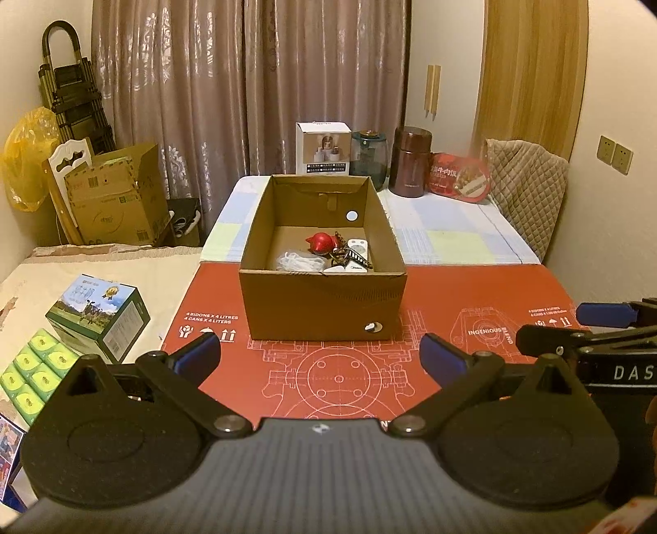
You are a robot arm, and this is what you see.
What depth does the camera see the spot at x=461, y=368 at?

It's about 93 mm away.

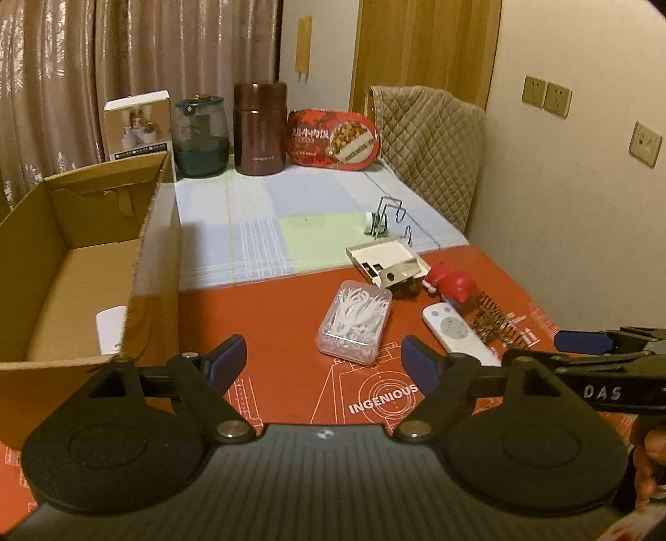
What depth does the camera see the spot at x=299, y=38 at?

It's about 909 mm away.

